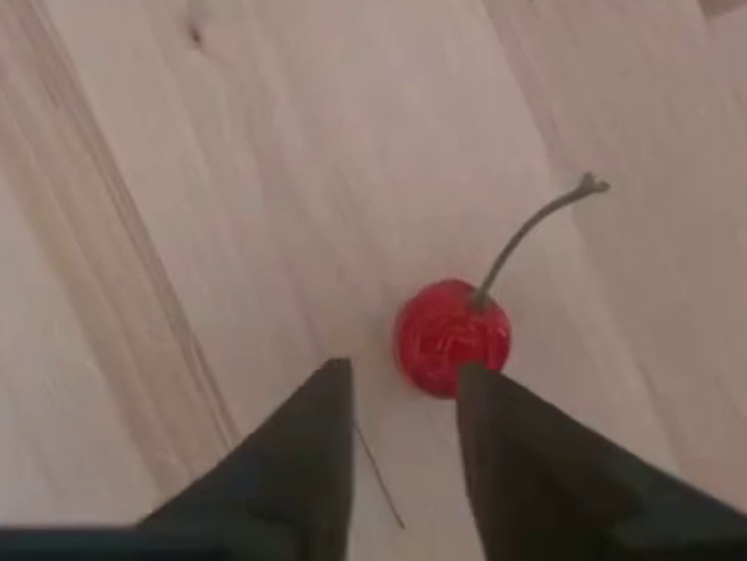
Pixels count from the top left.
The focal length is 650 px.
From the camera's view, which side of the red cherry seen at (450,330) faces away from the green stem seen at (592,184), right or left, so a sideways reach there won't hit the green stem seen at (592,184)? Format: JSON
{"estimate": "left"}
On a mirror-reversed display of this view, which side of the green stem seen at (592,184) would the red cherry seen at (450,330) show up on, right or left? Format: JSON
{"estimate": "right"}
If the photo is cropped starting at the lower edge, would the green stem seen at (592,184) be removed before the red cherry seen at (450,330)? Format: JSON
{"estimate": "no"}
